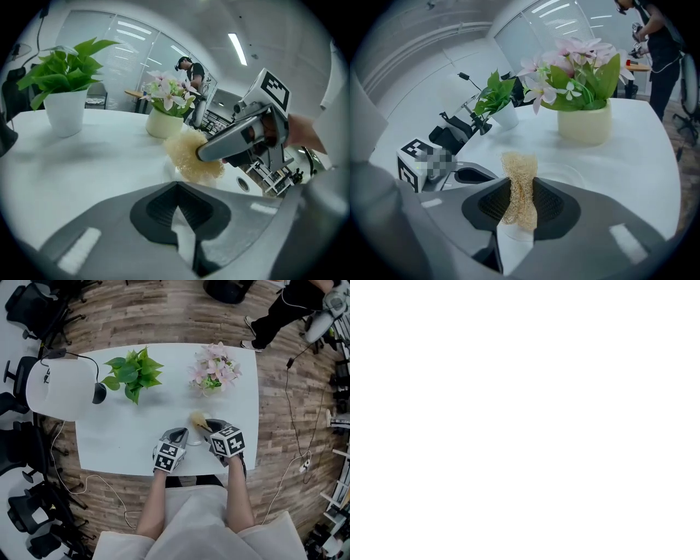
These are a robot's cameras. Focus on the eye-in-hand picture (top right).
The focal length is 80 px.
How much distance separates the camera from the flower pot at pixel (585, 126), in cm? Answer in JSON.
Answer: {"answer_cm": 13.2}
How much distance separates the camera from point (476, 175), in cm? Answer in JSON.
Answer: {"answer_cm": 15.0}
How much distance separates the camera from point (483, 72), in cm? Answer in JSON.
Answer: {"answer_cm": 161.5}
How much distance separates the camera from point (594, 175), in cm? Answer in JSON.
Answer: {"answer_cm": 11.0}
